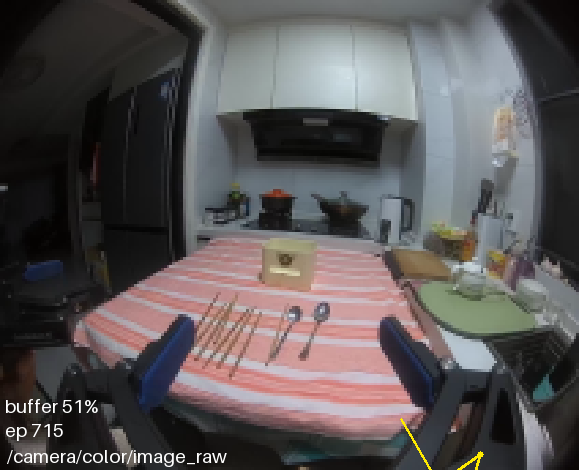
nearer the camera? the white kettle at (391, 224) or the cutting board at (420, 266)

Closer: the cutting board

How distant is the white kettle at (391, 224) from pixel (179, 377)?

~104.6 centimetres

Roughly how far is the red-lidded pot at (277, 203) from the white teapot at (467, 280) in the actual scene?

Looks like 111.8 centimetres.

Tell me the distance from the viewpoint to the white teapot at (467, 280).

It's roughly 45.4 centimetres from the lens.

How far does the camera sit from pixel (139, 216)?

I'd say 124.7 centimetres.

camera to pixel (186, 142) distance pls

Roughly 103.0 centimetres from the viewpoint.

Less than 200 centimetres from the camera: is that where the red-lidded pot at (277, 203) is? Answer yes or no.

yes

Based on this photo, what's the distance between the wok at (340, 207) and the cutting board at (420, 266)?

Best guess: 62.1 centimetres.

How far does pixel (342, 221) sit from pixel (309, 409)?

That's roughly 115.9 centimetres.

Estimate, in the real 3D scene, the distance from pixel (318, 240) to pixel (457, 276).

It's about 70.1 centimetres.

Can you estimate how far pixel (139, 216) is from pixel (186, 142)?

About 60.9 centimetres apart.

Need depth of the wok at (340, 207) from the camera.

121.1 centimetres or so.

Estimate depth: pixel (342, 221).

Close to 131.0 centimetres.

